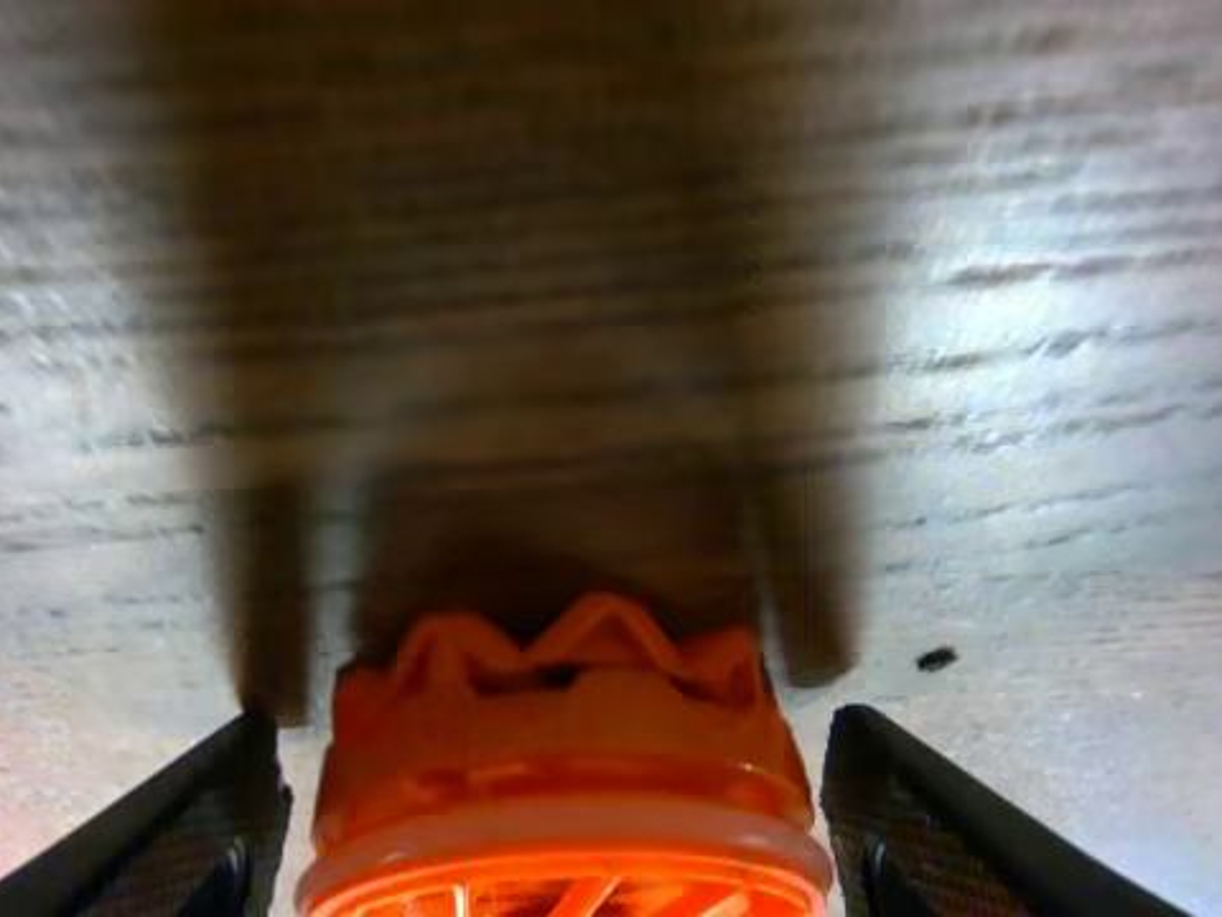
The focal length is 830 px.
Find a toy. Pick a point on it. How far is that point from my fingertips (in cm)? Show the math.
Where the fingertips would meet: pixel (556, 753), depth: about 9.5 cm
Toy: pixel (561, 742), depth: about 6.6 cm
Forward = object depth - fingertip depth = 6.6 - 9.5 = -2.9 cm
Right of the fingertips: about 0.1 cm
Down from the fingertips: about -1.1 cm
Straight-line distance = sqrt(forward^2 + right^2 + down^2) = sqrt((-2.9)^2 + 0.1^2 + (-1.1)^2) = 3.1 cm
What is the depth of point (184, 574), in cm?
7.2
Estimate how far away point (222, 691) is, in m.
0.088
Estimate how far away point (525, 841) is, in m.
0.064
